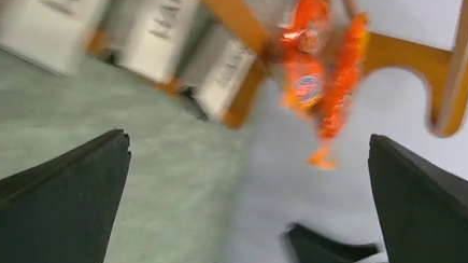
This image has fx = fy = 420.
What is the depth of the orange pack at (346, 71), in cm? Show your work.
True size ≈ 17.3 cm
Edge pixels: (318, 167), (364, 13)
Size in pixels = √((364 − 318)² + (167 − 13)²) = 161 px
Depth = focal length × true size ÷ size in pixels = 420 × 17.3 ÷ 161 = 45.1 cm
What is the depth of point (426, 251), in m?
0.091
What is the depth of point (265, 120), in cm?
77.3
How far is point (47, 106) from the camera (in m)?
0.353
